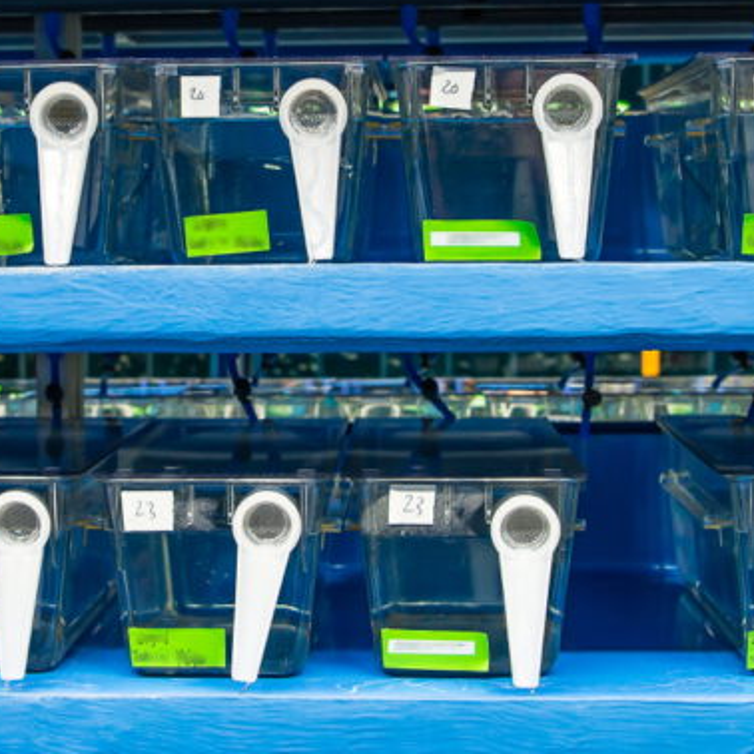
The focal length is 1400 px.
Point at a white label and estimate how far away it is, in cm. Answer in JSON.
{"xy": [427, 647], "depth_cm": 96.3}
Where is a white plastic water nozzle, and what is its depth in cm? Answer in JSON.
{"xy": [14, 573], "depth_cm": 94.9}
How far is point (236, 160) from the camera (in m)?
0.99
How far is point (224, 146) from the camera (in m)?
0.99
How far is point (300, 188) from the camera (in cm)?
95.5
